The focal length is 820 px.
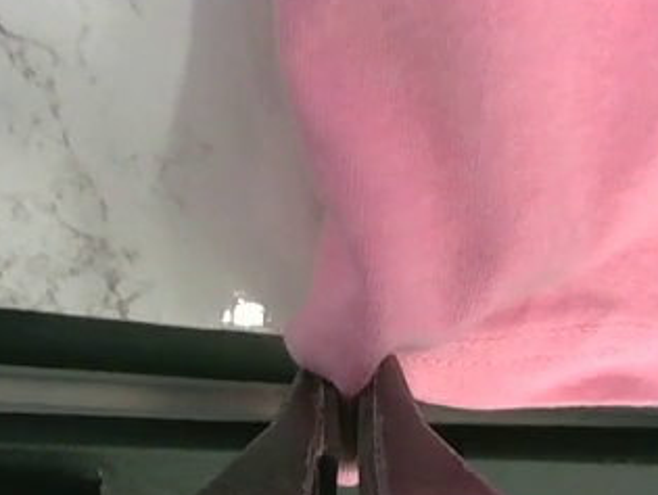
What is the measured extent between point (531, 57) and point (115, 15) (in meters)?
0.060

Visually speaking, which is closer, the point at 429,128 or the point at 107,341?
the point at 429,128

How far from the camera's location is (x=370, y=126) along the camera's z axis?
12.4cm

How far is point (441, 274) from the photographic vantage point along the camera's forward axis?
0.444 feet

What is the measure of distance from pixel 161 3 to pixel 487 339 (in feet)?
0.271

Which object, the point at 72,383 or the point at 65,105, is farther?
the point at 72,383

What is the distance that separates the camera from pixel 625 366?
6.42 inches

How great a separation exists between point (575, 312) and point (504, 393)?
0.023m

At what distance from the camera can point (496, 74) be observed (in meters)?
0.122

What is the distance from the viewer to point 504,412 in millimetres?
191

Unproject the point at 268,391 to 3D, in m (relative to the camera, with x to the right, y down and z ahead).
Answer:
(-0.012, 0.029, 0.166)

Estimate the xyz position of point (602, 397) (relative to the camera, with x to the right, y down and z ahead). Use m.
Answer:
(0.058, 0.032, 0.170)

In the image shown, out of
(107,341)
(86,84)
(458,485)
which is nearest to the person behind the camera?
(458,485)

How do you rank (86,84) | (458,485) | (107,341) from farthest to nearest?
1. (107,341)
2. (86,84)
3. (458,485)

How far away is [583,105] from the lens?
12.8 cm

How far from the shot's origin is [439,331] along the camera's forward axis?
141 mm

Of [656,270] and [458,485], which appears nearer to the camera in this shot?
[458,485]

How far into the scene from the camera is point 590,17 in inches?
4.81

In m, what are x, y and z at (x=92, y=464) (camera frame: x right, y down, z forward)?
(-0.047, 0.043, 0.163)

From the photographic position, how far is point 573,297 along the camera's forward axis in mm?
152

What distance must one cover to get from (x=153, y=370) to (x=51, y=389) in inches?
0.78

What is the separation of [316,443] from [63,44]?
0.217 feet

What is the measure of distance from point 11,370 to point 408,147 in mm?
86
